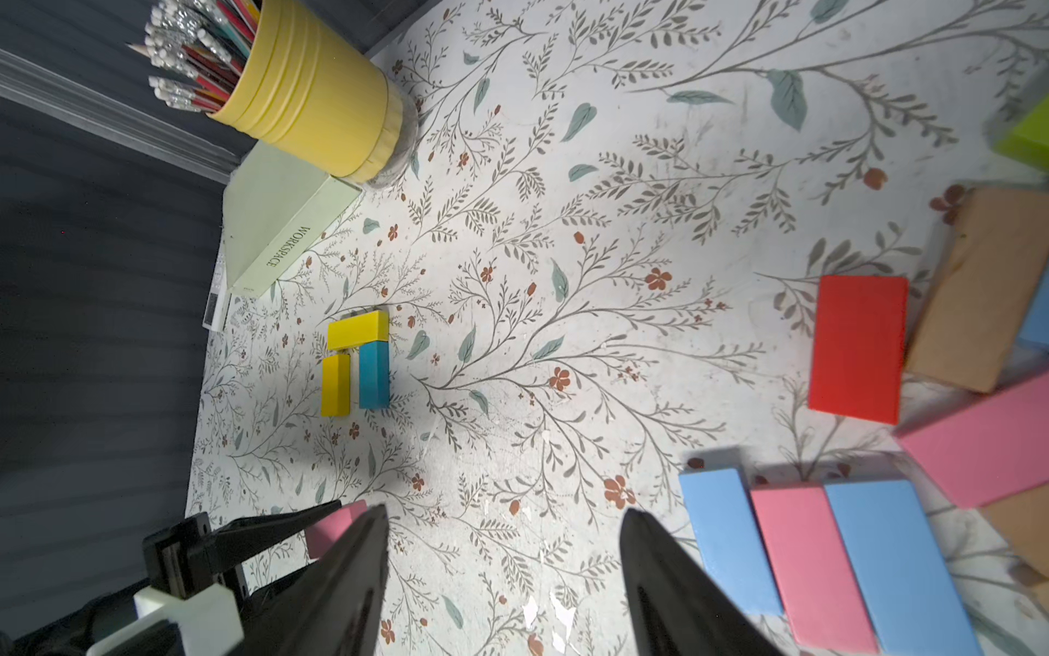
Please tell me how long the spare block is. Answer: 6.0 cm.
Between the spare block and the teal block, which is nearer the lens? Answer: The spare block.
How far does the spare block @ (858, 349) sit from the book @ (272, 227)? Answer: 57.0 cm.
